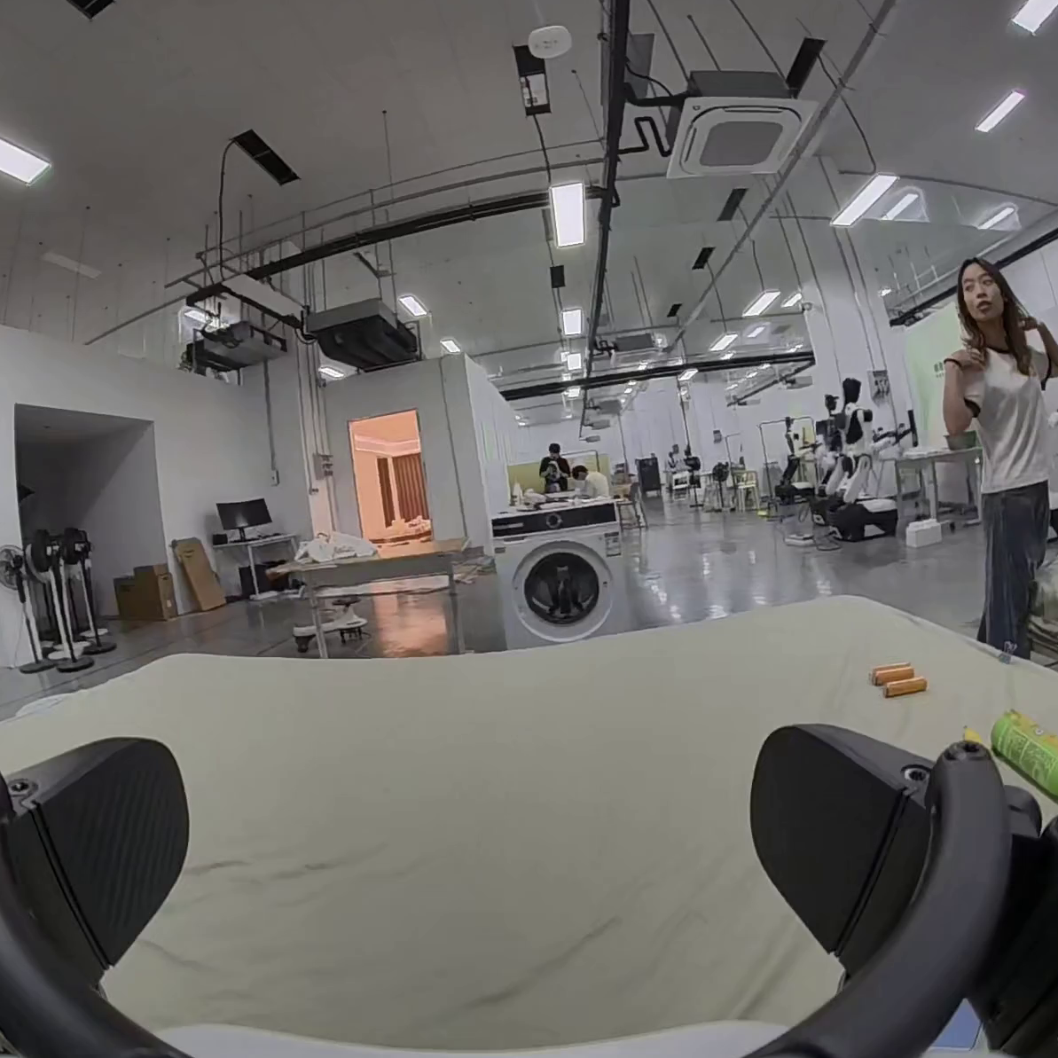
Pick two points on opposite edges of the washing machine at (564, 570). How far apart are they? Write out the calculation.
Real span: about 58.0 cm
Opposite edges: (500, 581), (622, 562)
Span in pixels = sqrt((622 - 500)^2 + (581 - 562)^2) = 123 px
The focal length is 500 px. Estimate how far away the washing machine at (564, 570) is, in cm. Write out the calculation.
Distance from the camera = focal length * real span / span in pixels = 500 * 58.0 / 123 = 235.8 cm
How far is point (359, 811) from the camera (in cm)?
56.3
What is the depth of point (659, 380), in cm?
859.5
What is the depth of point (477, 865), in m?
0.44
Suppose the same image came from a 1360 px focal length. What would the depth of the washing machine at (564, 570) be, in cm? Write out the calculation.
Distance from the camera = focal length * real span / span in pixels = 1360 * 58.0 / 123 = 641.3 cm
